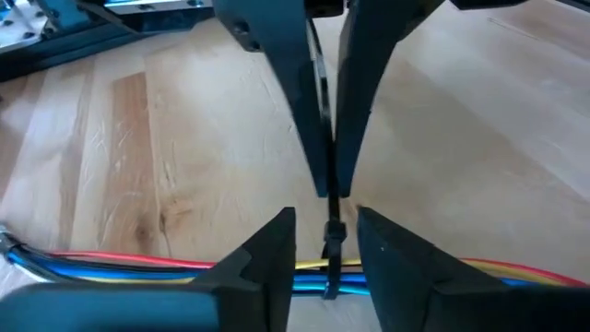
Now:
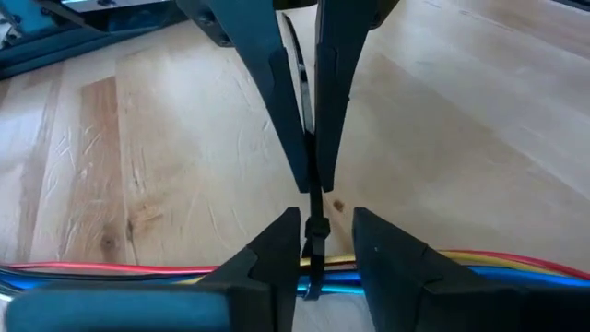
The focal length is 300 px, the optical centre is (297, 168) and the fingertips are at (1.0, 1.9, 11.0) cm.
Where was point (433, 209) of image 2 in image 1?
[450, 218]
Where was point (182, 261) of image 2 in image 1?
[211, 255]
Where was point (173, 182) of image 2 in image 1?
[202, 179]
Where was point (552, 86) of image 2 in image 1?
[574, 98]
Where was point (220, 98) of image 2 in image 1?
[247, 98]
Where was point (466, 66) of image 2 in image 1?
[490, 76]
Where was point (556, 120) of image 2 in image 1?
[576, 133]
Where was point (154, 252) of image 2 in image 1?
[185, 244]
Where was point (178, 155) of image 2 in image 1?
[206, 153]
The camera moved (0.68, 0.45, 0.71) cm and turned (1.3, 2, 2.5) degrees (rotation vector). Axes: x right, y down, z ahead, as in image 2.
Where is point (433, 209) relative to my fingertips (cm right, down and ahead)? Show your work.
In image 1: (450, 218)
Lens distortion: small
Without the rotation = (450, 218) rotated by (-1.3, -2, -2.5) degrees = (440, 218)
Disparity in y = 218 − 209 = 9 px, too small to triangulate
Estimated depth ≈ 12.3 cm
Right of the camera = (x − centre x) × depth / focal length = (433 − 297) × 12.3 / 300 = 5.6 cm
Down from the camera = (y − centre y) × depth / focal length = (209 − 168) × 12.3 / 300 = 1.7 cm
From the fingertips = (right, down, depth) − fingertips = (5.6, 1.7, 12.3) − (1.0, 1.9, 11.0) = (4.6, -0.2, 1.3) cm
Would the fingertips close on that exact spot? maybe
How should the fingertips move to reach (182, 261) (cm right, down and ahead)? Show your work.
In image 1: (211, 255)
Lens distortion: small
Without the rotation = (211, 255) rotated by (-1.3, -2, -2.5) degrees = (203, 267)
Disparity in x = 203 − 182 = 21 px
Pixels from centre = 203 − 297 = -94 px
Depth = (focal length × move right − pixels from centre × move ahead) / disparity = (300 × 0.68 − (-94) × 0.71) / 21 = (204 − (-66.74)) / 21 = 270.74 / 21 = 12.9 cm
Right of the camera = (x − centre x) × depth / focal length = (182 − 297) × 12.9 / 300 = -4.9 cm
Down from the camera = (y − centre y) × depth / focal length = (261 − 168) × 12.9 / 300 = 4.0 cm
From the fingertips = (right, down, depth) − fingertips = (-4.9, 4.0, 12.9) − (1.0, 1.9, 11.0) = (-5.9, 2.1, 1.9) cm
Would the fingertips close on that exact spot? no
